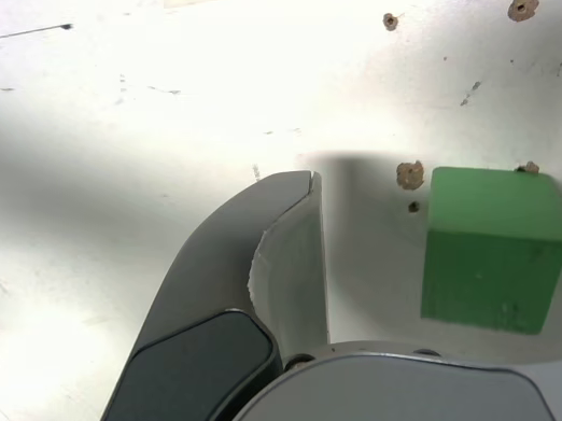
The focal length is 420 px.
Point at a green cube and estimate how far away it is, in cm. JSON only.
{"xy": [496, 238], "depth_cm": 11.5}
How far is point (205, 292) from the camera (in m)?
0.080
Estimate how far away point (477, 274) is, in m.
0.122
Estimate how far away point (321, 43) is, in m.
0.142
